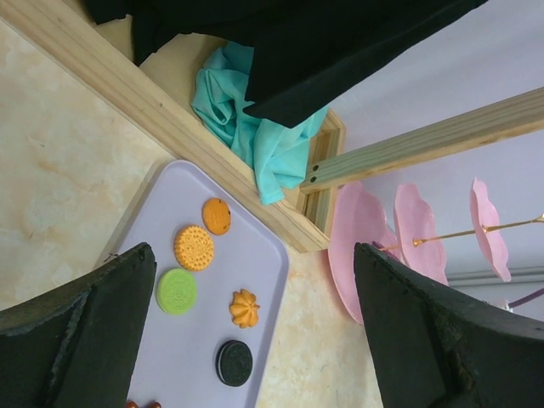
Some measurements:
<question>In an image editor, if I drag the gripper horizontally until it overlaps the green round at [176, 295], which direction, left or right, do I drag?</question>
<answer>left</answer>
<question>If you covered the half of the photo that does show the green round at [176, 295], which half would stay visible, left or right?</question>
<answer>right</answer>
